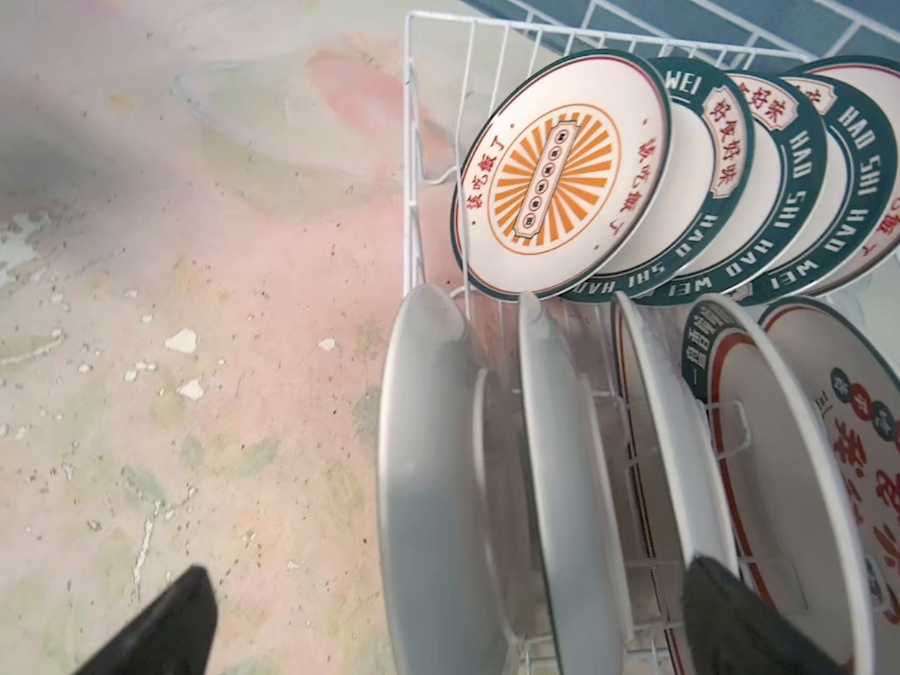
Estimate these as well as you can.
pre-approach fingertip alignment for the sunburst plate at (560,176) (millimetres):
right 89, then up 10
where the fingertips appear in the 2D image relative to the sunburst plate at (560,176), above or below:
below
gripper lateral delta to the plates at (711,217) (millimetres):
right 171
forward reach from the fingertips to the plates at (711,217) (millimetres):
233
